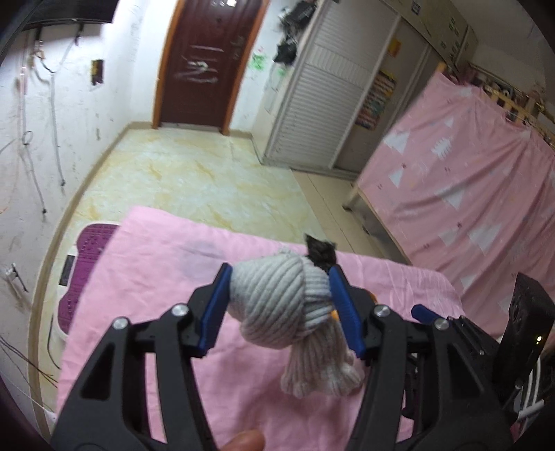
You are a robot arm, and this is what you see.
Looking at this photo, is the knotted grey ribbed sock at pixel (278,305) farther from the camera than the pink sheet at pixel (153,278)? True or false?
false

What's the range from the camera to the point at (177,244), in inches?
8.5

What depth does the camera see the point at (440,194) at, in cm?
110.8

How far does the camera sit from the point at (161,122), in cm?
193.9

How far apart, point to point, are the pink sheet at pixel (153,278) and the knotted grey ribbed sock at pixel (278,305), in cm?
14.4

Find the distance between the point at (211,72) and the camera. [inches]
68.3

